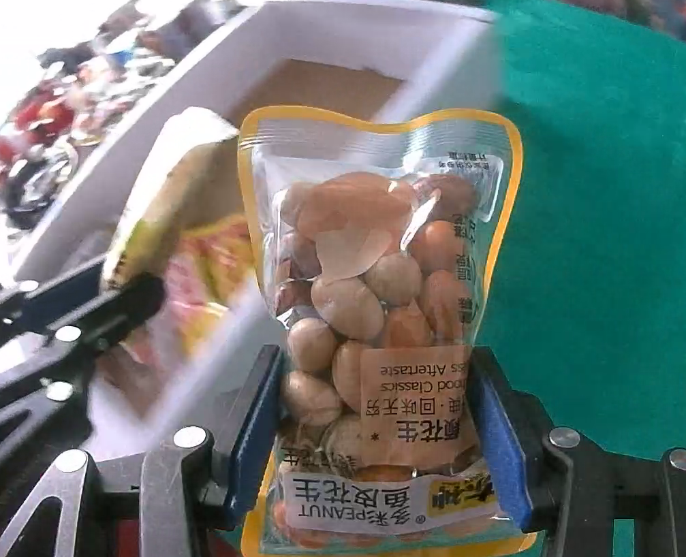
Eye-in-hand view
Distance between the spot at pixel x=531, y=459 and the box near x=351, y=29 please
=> 461 millimetres
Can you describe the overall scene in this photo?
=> A dark gripper with blue pads holds a clear, yellow-edged snack packet upside down over a green surface. Behind it is a white open box with other colorful packages in it, and another dark gripper is at the left. A blurry pile of assorted items lies in the upper left background.
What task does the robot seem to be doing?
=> It seems to be moving packaged snacks into or out of a box.
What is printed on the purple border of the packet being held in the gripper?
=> The packet's border is yellow, not purple.
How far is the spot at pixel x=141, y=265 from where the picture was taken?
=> 160 millimetres
